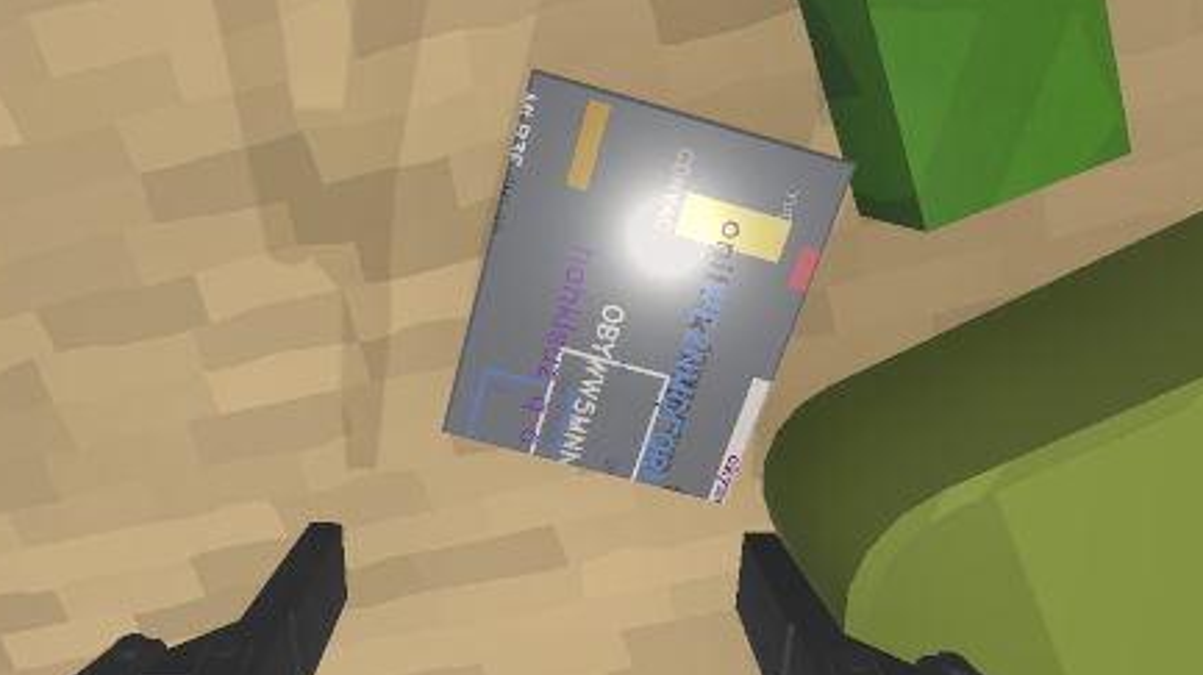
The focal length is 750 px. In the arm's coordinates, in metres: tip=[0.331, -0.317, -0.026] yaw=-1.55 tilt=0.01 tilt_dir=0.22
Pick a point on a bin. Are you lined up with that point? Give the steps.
Bin: at (1182, 565)
Going straight down, the gripper lands at: (542, 520)
Gap right in the image: about 0.154 m
Gap up in the image: about -0.006 m
Image right, in the arm's axes = (cos(yaw), sin(yaw)) = (cos(-1.55), sin(-1.55)) = (0.021, -1.000)
Image up, in the arm's axes = (-sin(yaw), cos(yaw)) = (1.000, 0.021)
Move = gap right * image right + gap up * image up = 0.154 * (0.021, -1.000) + (-0.006) * (1.000, 0.021) = (-0.003, -0.154) m
Goal = tip + move = (0.331, -0.317) + (-0.003, -0.154) = (0.328, -0.471) m
Length of the move = sqrt((-0.003)^2 + (-0.154)^2) = 0.154 m
Lined up (within 0.02 m)? 0.154 >= 0.02, so no
